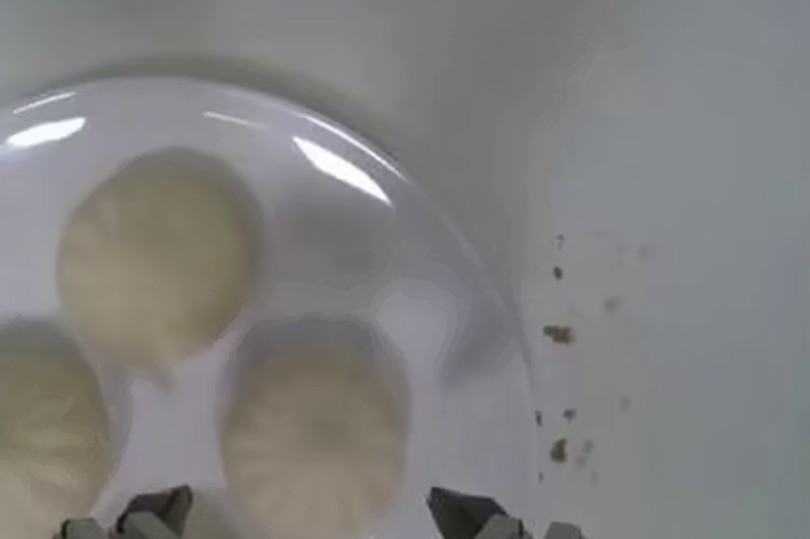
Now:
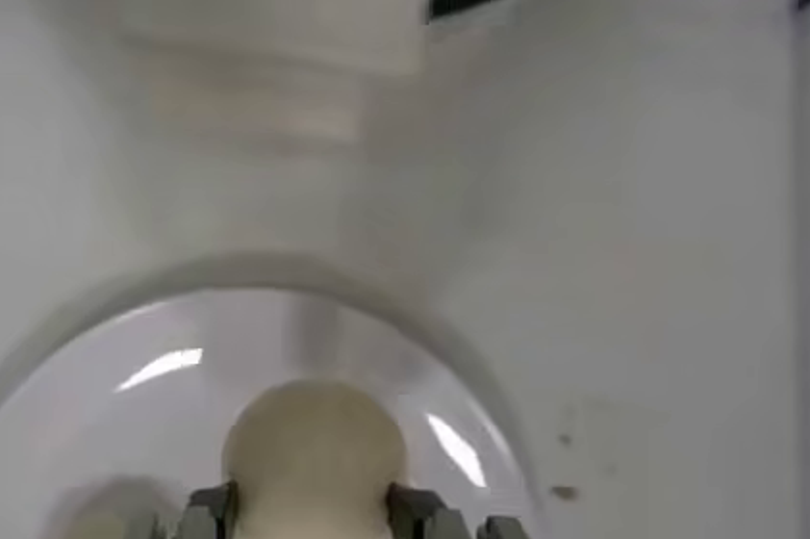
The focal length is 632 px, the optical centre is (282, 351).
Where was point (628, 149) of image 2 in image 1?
out of view
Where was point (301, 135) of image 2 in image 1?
out of view
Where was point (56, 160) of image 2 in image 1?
out of view
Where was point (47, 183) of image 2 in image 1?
out of view
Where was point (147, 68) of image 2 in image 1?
out of view
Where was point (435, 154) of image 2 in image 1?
out of view
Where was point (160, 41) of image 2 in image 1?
out of view
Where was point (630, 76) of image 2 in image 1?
out of view
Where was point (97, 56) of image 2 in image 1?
out of view
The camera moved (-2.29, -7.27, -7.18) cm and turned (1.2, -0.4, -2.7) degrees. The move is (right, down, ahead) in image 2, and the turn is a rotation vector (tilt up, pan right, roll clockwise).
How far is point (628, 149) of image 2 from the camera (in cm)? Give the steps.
Same point in image 1: out of view, so can't triangulate
Depth by eye ≈ 37.6 cm
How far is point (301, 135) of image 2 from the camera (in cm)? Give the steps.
Same point in image 1: out of view, so can't triangulate
Depth by eye ≈ 35.7 cm
